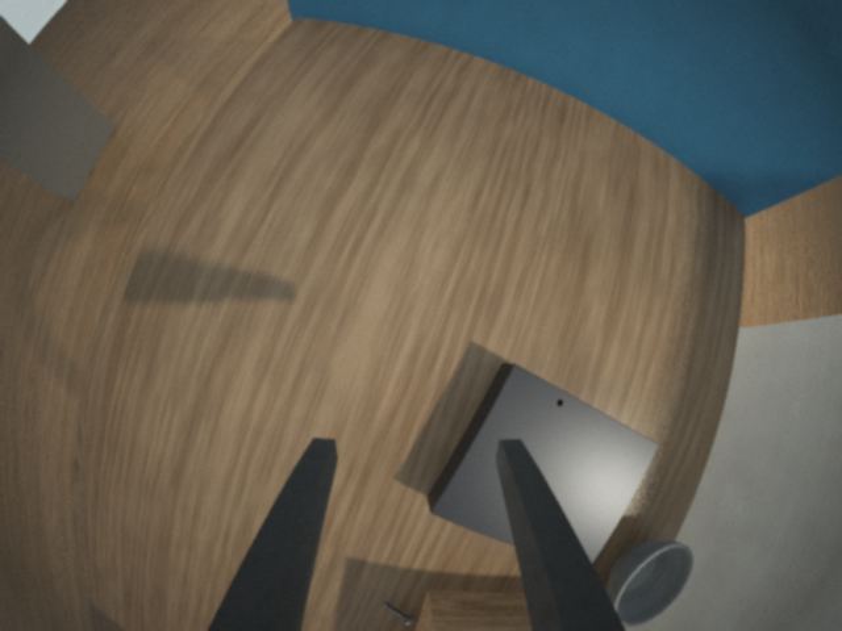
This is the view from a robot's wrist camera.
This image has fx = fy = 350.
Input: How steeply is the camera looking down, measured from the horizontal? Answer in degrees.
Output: 83°.
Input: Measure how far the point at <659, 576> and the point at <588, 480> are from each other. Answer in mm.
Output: 172 mm.
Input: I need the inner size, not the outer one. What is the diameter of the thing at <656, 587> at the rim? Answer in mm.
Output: 82 mm.
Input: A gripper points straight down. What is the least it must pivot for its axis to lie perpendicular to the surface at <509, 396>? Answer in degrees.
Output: 0°.
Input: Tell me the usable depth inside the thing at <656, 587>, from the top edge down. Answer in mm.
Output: 36 mm.
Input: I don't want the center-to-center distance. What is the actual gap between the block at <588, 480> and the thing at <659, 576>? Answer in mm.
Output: 36 mm.
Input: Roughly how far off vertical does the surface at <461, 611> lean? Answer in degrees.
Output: 0°.
